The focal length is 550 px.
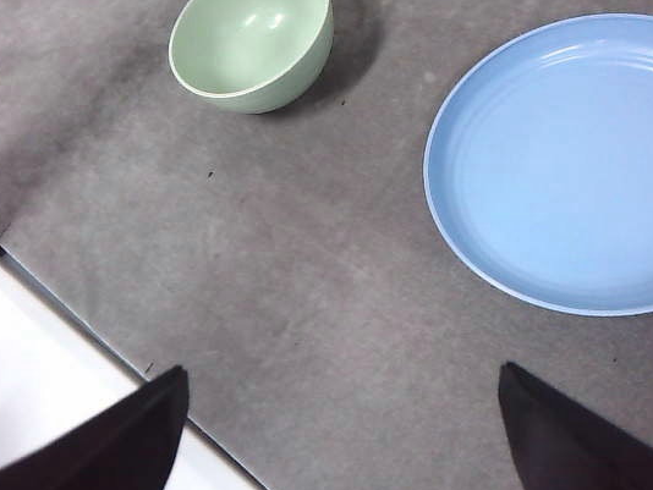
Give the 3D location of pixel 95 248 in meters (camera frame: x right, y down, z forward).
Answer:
(-0.188, 0.003, 0.458)

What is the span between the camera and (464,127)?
37.2cm

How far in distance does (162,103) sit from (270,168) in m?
0.14

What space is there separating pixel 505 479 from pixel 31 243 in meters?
0.42

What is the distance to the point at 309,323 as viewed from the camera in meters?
0.37

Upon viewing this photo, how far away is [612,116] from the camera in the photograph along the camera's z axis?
349 mm

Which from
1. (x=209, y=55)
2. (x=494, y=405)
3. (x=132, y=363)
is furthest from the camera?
(x=209, y=55)

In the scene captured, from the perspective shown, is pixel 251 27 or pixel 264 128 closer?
pixel 264 128

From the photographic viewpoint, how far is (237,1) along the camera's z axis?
1.562ft

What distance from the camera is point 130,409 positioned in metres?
0.10

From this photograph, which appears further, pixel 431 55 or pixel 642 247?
pixel 431 55

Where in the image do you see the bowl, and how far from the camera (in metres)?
(256,31), 0.483 metres

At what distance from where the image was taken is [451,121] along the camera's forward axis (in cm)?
36.9

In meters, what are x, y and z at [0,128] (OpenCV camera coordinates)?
(-0.324, -0.116, 0.563)

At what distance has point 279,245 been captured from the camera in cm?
39.9

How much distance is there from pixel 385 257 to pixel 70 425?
254 mm

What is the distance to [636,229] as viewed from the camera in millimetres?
318

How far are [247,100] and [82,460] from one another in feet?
1.16
